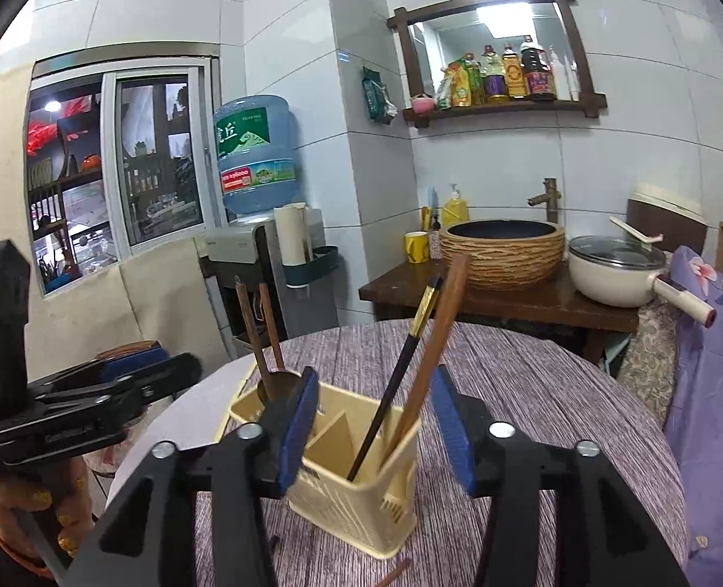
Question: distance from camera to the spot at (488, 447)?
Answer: approximately 64 millimeters

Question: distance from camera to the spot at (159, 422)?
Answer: approximately 406 millimeters

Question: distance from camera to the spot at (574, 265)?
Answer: approximately 589 millimeters

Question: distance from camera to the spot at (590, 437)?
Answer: approximately 264 millimeters

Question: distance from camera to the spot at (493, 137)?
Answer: approximately 912 millimeters

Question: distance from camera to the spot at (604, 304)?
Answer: approximately 544 millimeters

